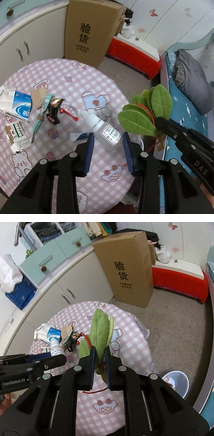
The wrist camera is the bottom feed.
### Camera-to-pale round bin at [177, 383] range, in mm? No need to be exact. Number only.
597

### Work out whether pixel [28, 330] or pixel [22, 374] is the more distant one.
pixel [28, 330]

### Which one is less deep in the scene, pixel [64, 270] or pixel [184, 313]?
pixel [64, 270]

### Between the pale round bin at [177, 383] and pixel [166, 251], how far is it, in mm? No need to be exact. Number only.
1406

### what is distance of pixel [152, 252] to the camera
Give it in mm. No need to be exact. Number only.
815

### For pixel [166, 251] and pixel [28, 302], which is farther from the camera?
pixel [166, 251]

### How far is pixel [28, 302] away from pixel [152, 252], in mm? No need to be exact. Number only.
1345

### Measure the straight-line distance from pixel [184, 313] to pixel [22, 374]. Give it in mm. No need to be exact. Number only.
1356

